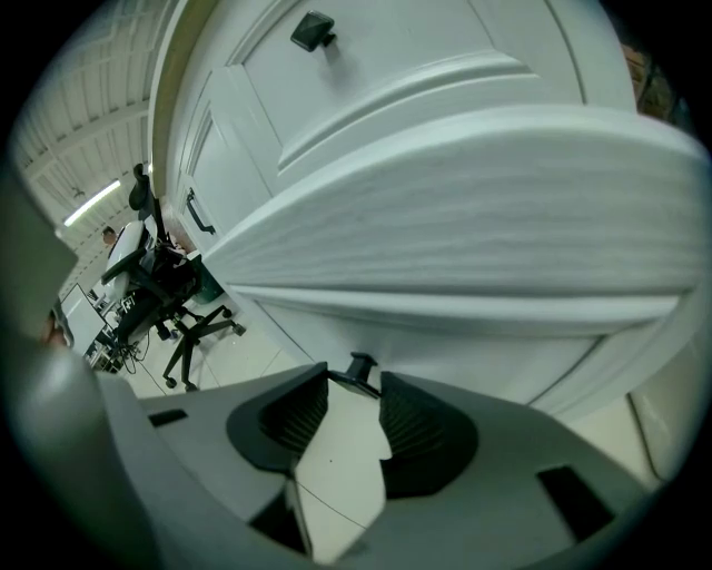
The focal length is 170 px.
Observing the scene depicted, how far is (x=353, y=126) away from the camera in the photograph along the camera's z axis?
0.095 m

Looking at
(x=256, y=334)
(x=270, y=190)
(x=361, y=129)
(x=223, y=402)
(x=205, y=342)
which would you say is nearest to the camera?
(x=223, y=402)

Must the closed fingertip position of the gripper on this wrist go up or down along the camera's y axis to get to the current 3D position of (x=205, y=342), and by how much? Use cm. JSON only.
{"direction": "down", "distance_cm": 34.0}

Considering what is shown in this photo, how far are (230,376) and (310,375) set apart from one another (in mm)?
776

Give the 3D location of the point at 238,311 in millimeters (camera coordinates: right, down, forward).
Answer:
(-809, 196, 1016)

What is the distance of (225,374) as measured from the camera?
57.7cm

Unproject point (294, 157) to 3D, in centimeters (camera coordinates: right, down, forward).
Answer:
(-5.8, -11.8, 13.2)

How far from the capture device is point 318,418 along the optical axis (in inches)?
3.35

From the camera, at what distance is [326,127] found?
103 millimetres

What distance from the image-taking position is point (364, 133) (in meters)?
0.096

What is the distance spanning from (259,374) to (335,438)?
15.22 inches

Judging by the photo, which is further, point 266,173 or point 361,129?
point 266,173

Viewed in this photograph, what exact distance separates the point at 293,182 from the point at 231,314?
1.231 metres

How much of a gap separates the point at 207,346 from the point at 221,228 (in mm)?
956

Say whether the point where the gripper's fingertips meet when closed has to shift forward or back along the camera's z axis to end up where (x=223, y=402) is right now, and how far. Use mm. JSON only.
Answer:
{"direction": "back", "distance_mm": 63}

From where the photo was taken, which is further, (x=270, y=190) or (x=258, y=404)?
(x=270, y=190)

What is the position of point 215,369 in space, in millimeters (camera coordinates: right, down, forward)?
(-687, 423, 625)

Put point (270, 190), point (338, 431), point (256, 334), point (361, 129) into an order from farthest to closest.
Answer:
1. point (256, 334)
2. point (338, 431)
3. point (270, 190)
4. point (361, 129)

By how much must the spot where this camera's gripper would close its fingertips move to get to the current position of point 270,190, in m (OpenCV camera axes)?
(-0.094, -0.162, 0.066)

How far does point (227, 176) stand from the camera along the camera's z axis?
0.188 m

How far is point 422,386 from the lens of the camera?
0.234ft

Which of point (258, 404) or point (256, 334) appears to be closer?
point (258, 404)

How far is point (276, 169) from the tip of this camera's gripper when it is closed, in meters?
0.195

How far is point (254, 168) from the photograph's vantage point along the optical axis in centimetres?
15.9

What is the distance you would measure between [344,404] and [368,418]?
7.1 cm

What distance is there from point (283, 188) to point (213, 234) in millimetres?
336

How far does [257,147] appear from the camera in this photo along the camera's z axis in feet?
0.454
